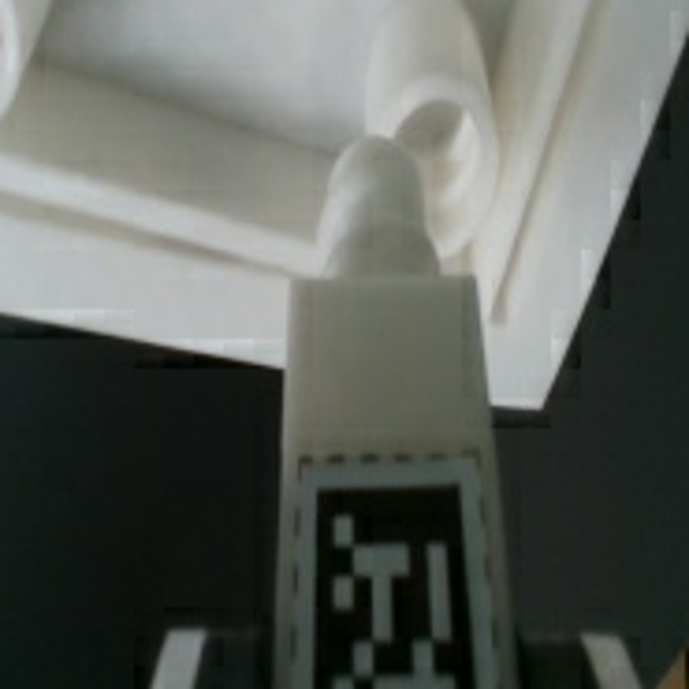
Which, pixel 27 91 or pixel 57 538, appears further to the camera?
pixel 57 538

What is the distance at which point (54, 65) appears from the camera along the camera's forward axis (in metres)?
0.163

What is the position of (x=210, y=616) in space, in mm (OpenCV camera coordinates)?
(-62, 71, 274)

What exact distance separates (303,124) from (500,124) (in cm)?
5.6

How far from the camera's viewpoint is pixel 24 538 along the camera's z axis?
247 mm

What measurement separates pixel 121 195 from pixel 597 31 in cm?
11.6

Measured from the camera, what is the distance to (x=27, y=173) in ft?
0.484

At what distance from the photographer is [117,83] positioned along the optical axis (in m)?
0.166

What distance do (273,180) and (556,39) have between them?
0.248ft

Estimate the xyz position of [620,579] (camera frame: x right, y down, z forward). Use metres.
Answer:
(0.128, 0.061, 0.272)

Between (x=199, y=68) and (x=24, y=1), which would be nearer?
(x=24, y=1)

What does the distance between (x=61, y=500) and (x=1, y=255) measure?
0.319 ft

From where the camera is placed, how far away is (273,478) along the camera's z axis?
23.5cm

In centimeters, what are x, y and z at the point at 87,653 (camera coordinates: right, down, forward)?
(-12.4, 8.4, 28.4)

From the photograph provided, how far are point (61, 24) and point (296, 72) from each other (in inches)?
2.46

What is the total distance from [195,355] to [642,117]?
14.5 cm

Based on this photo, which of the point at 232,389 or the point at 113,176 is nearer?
the point at 113,176

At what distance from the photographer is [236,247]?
0.511 feet

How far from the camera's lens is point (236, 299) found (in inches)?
6.35

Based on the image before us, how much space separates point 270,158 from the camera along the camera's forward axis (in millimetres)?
169

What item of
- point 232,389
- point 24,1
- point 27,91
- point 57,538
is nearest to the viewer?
point 24,1

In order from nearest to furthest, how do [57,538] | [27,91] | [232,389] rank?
[27,91], [232,389], [57,538]

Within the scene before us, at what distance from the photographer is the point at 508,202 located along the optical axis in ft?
0.502
